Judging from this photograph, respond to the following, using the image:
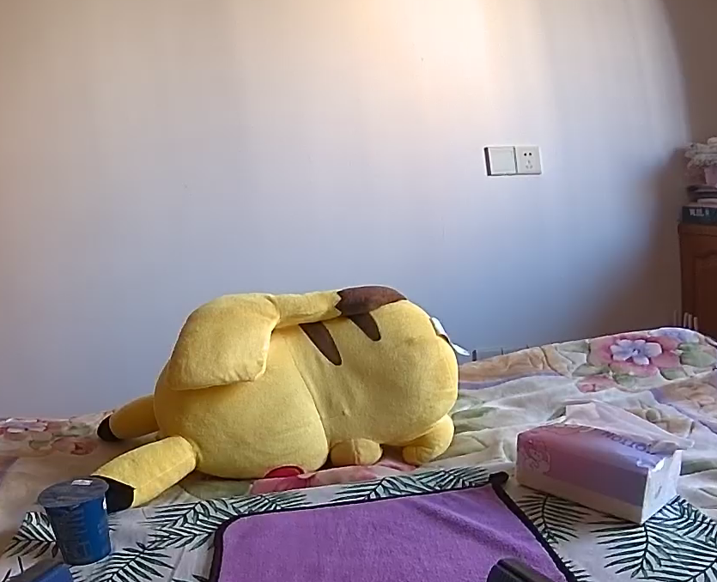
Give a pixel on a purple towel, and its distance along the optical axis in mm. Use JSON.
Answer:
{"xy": [365, 578], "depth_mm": 473}

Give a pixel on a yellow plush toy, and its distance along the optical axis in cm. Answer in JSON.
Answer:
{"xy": [305, 390], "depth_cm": 77.0}

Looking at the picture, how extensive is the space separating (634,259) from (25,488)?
184.4 centimetres

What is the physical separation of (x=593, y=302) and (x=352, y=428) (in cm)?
139.2

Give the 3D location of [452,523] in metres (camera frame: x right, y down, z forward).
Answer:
(0.089, 0.209, 0.555)

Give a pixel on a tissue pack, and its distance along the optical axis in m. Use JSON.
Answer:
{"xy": [597, 467], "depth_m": 0.562}

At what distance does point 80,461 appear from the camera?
82.6 centimetres

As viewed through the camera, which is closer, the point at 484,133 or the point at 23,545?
the point at 23,545

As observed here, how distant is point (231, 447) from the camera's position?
723 mm

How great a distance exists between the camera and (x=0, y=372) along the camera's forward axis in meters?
1.717

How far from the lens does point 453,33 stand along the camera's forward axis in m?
1.812

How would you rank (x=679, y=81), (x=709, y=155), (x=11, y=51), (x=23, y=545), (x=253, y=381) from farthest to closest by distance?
(x=679, y=81)
(x=709, y=155)
(x=11, y=51)
(x=253, y=381)
(x=23, y=545)

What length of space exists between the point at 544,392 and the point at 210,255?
1096 mm

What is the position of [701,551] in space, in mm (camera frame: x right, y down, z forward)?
(307, 207, 465)

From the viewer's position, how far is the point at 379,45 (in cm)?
178.6

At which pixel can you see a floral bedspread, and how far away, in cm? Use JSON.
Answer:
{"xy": [708, 424], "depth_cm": 79.6}

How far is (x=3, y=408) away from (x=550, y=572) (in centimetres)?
178.5

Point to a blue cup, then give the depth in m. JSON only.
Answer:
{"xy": [77, 523], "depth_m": 0.508}

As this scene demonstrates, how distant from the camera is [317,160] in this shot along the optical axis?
1.796 metres

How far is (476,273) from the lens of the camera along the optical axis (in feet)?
6.190

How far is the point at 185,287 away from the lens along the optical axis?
5.837 ft

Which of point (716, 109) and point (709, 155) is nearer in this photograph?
point (709, 155)
